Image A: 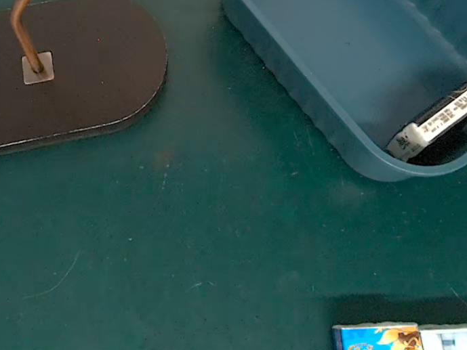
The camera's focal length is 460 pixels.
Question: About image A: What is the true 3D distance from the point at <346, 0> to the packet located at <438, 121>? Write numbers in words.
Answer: five inches

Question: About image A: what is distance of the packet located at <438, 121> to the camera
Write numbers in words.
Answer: fourteen inches

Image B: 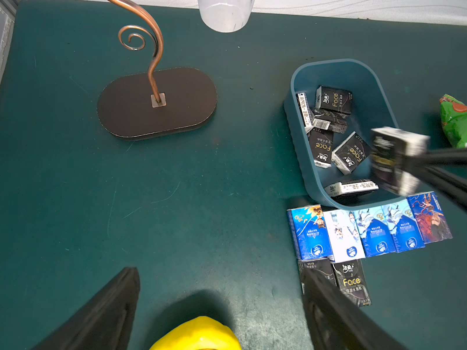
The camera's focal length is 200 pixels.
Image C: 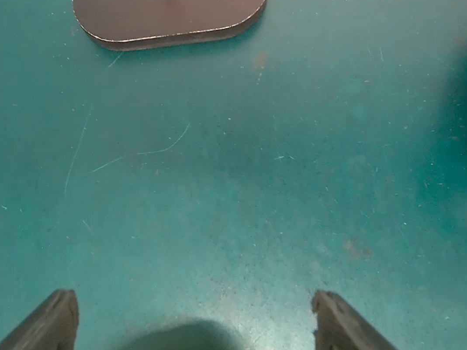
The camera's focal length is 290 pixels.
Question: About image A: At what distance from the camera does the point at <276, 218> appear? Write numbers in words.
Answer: fourteen inches

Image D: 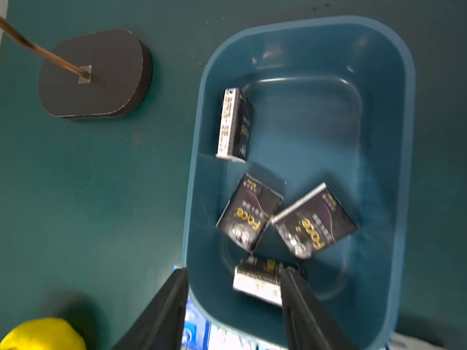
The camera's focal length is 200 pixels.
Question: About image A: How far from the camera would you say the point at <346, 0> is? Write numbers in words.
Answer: sixteen inches

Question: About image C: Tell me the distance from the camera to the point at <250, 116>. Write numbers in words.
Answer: eleven inches

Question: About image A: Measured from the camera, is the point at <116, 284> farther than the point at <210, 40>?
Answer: no

